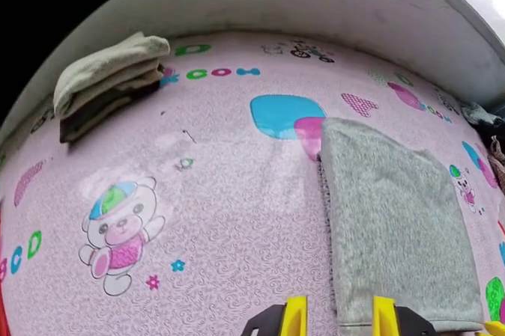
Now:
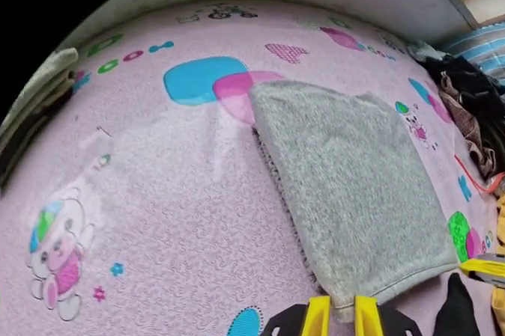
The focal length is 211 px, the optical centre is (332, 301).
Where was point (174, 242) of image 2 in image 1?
[240, 258]
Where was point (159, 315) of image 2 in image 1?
[207, 319]
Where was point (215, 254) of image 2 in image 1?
[275, 278]
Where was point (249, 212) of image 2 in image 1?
[313, 248]
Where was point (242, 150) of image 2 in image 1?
[314, 190]
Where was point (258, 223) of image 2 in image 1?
[318, 259]
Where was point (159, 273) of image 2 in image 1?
[219, 282]
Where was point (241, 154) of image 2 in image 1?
[313, 193]
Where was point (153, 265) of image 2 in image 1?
[214, 272]
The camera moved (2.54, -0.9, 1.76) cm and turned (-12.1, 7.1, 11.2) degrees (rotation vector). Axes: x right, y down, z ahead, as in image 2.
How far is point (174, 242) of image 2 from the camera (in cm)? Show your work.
Same point in image 1: (240, 258)
Lens distortion: too large to triangulate
Depth ~ 20.4 cm
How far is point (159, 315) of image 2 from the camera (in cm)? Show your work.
Same point in image 1: (207, 319)
Lens distortion: too large to triangulate
Depth ~ 19.5 cm
